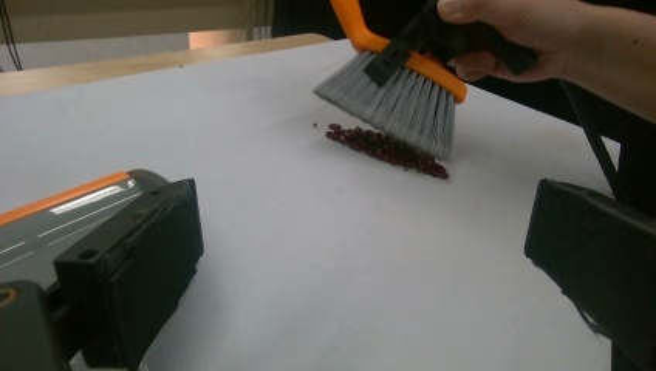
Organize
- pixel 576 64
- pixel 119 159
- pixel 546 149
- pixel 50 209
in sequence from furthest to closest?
pixel 546 149
pixel 576 64
pixel 119 159
pixel 50 209

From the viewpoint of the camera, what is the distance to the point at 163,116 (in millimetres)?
330

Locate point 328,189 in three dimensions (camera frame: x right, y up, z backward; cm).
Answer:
(0.1, -0.3, -28.7)

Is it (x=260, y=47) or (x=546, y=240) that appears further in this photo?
(x=260, y=47)

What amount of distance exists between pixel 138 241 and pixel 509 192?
352 mm

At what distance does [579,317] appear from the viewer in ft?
0.745

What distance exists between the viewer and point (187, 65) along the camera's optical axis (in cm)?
44.0

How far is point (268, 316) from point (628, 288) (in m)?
0.162

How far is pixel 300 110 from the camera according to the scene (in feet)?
1.293

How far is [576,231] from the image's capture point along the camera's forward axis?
0.075 meters

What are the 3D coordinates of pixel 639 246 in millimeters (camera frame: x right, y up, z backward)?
(59, -11, -63)

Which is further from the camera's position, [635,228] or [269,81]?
[269,81]

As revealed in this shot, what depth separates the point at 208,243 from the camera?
21.9 cm

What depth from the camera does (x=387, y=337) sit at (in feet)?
0.625

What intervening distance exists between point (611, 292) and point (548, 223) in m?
0.020

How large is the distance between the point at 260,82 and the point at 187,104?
11.1 cm

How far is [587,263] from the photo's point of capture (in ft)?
0.238
